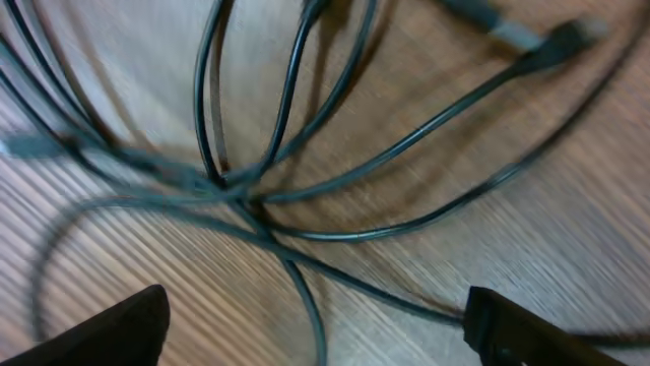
Compute the left/right, up/down and forward/back components of the move to the small plug near (574, 36), in the hand frame.
A) right by 78 millimetres, then up by 70 millimetres, then forward by 39 millimetres B) left by 78 millimetres, then down by 70 millimetres, then forward by 39 millimetres C) right by 78 millimetres, then down by 70 millimetres, then forward by 39 millimetres D) left by 78 millimetres, then up by 70 millimetres, then forward by 39 millimetres
A) right by 78 millimetres, then up by 70 millimetres, then forward by 39 millimetres
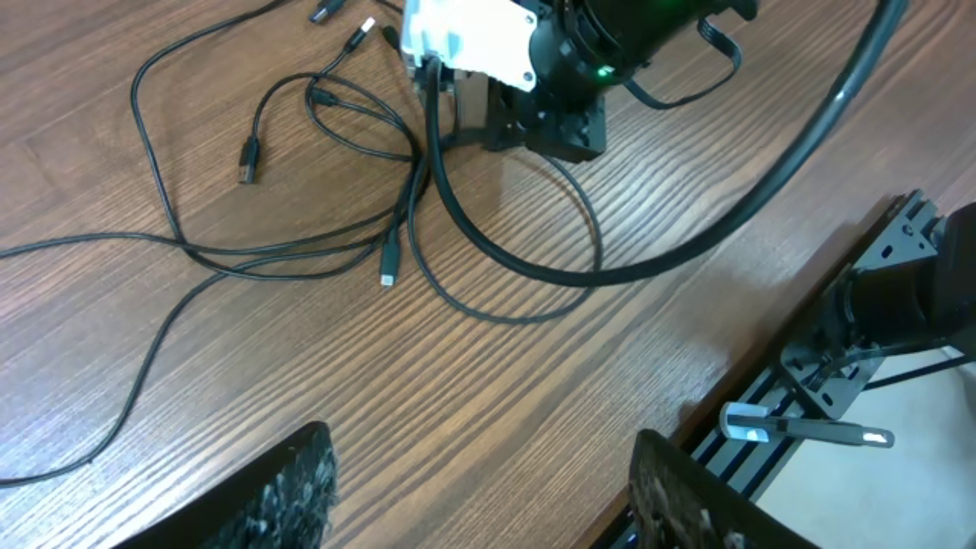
Compute the left/right, up/down and forward/back components of the move to the small plug near (252, 147), in the hand frame.
A) left by 167 millimetres, then up by 1 millimetre, then forward by 280 millimetres B) right by 167 millimetres, then up by 1 millimetre, then forward by 280 millimetres
A) left by 167 millimetres, then up by 1 millimetre, then forward by 280 millimetres
